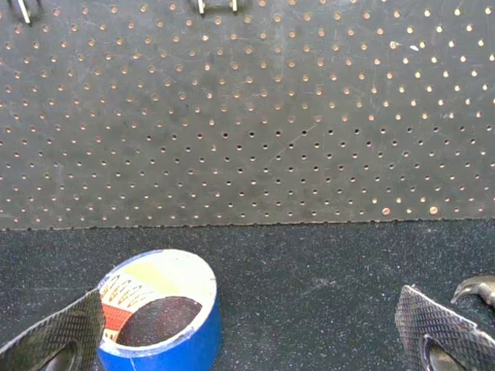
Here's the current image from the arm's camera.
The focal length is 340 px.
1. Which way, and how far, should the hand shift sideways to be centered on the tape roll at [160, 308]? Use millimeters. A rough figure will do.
Around 78mm to the left.
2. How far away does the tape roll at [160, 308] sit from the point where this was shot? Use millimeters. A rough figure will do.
280mm from the camera.
